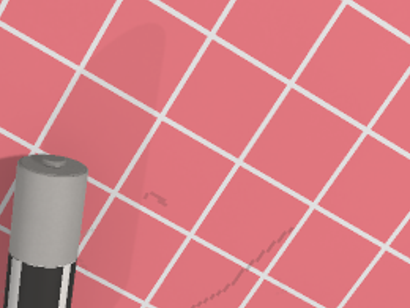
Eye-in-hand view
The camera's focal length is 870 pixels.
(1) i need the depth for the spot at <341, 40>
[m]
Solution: From the viewpoint of this photo, the spot at <341, 40> is 0.18 m away.
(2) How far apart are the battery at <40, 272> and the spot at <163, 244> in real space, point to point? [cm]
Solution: The battery at <40, 272> and the spot at <163, 244> are 3 cm apart.
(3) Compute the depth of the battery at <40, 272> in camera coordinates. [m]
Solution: The z-distance from the camera to the battery at <40, 272> is 0.17 m.
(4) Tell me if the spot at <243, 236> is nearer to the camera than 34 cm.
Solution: yep
